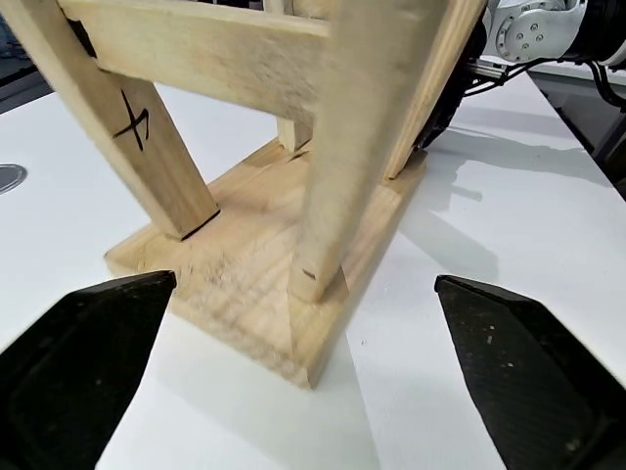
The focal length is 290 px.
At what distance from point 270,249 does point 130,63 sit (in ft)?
0.369

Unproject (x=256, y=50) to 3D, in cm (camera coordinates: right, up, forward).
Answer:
(-1.7, 6.4, 9.2)

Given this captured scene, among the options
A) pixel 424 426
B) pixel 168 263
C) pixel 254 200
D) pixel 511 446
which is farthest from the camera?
pixel 254 200

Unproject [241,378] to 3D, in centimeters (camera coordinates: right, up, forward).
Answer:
(-3.7, -6.3, 15.4)

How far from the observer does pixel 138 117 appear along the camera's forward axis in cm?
14.4

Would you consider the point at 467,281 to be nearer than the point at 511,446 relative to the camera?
No

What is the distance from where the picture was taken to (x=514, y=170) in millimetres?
323

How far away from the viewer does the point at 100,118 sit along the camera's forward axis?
0.131m

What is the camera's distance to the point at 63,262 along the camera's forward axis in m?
0.204

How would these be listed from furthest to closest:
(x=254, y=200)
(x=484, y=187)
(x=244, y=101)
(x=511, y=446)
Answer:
(x=484, y=187) > (x=254, y=200) > (x=244, y=101) > (x=511, y=446)

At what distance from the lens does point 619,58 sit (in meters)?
0.258

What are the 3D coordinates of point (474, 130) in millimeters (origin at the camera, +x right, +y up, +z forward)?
(212, 164, 389)

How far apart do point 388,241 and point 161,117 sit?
0.561 feet

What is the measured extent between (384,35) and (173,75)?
3.32 inches

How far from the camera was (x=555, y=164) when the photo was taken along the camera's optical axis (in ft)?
1.100

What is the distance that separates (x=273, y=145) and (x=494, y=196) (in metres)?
0.221

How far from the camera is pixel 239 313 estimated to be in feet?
0.515

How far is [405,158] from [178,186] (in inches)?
7.03

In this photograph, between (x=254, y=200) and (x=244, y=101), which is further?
(x=254, y=200)

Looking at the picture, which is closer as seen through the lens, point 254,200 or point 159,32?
point 159,32

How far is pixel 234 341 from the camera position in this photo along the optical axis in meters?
0.159

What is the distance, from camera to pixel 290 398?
148 millimetres

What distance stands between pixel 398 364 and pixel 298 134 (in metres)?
0.218
